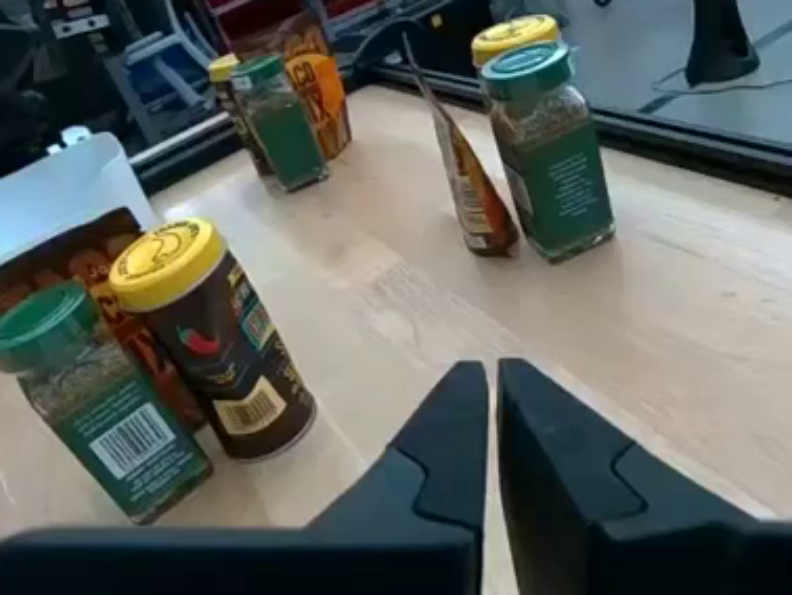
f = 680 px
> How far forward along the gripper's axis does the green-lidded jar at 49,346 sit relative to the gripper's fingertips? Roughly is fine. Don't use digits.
Fourteen centimetres.
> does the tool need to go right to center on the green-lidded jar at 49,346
No.
